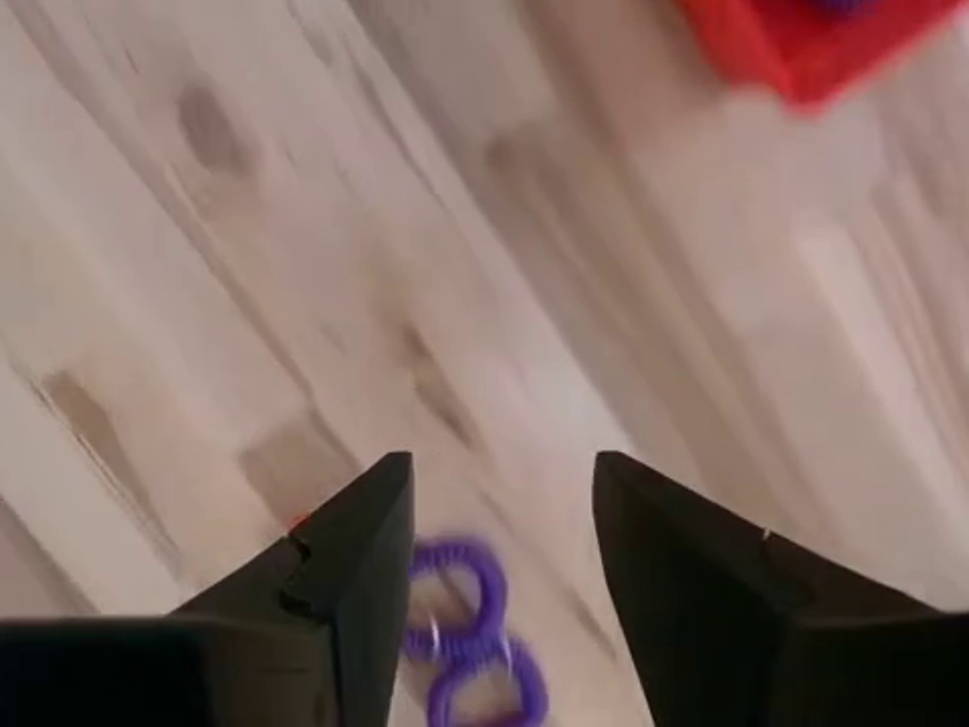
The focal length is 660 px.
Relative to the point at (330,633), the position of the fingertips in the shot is higher.
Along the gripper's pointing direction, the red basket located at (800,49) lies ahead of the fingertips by 0.093 m.
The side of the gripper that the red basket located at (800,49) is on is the right.
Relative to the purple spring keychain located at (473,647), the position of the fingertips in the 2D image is higher.
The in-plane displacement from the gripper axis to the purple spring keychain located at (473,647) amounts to 0.001 m to the left and 0.143 m down.
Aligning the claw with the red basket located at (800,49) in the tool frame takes 0.081 m to the right and 0.074 m up.
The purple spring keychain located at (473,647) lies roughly 0.182 m from the fingertips.
